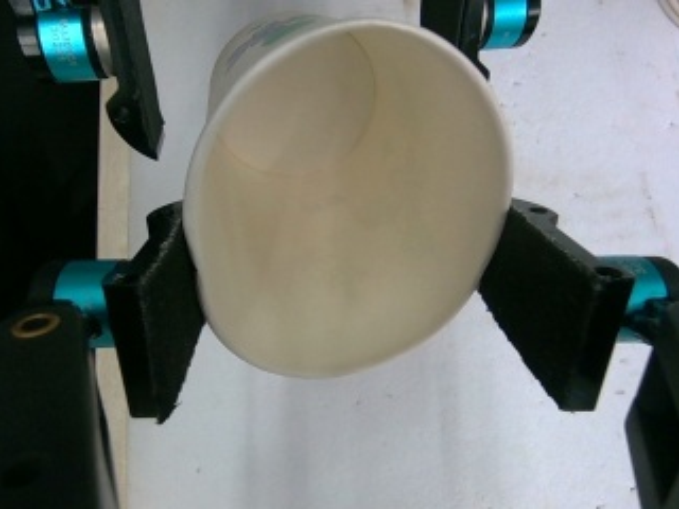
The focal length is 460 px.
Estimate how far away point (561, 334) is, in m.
0.078
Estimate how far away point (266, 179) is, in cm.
14.2
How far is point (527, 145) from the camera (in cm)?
23.5
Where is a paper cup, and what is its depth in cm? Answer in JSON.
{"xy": [349, 185], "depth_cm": 13.5}
